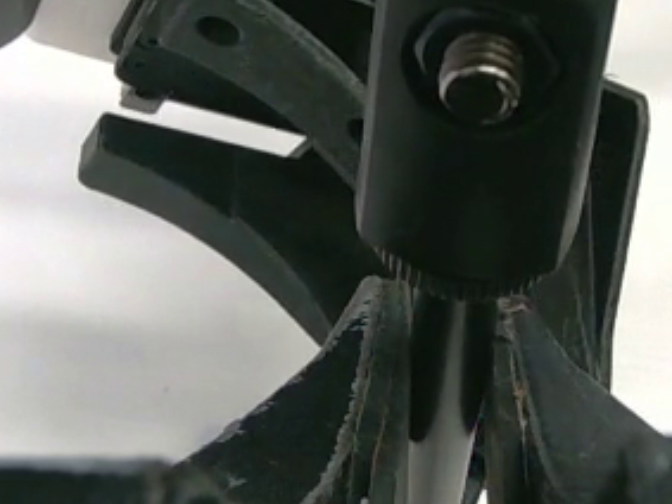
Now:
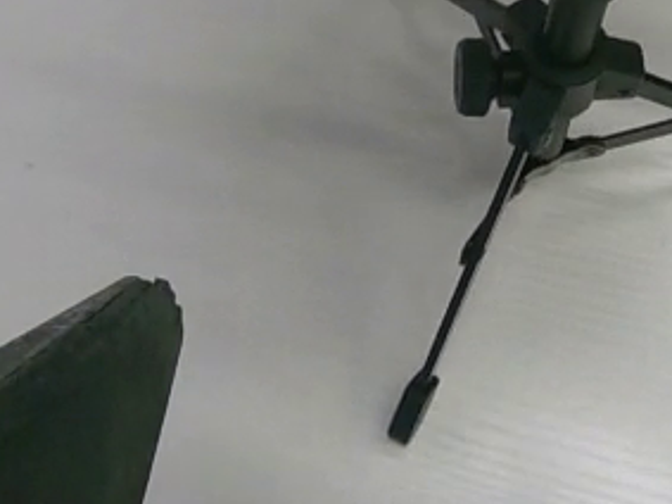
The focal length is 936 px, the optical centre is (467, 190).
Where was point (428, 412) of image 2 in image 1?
out of view
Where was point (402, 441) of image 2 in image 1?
out of view
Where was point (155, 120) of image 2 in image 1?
out of view
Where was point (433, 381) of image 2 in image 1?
out of view
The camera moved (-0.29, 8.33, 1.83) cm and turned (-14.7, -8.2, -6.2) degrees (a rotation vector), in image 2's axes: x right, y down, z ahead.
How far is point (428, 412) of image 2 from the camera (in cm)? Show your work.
Same point in image 1: out of view, so can't triangulate
Estimated depth ≈ 29.7 cm
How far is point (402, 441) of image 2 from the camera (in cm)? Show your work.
Same point in image 1: out of view, so can't triangulate
Estimated depth ≈ 29.0 cm
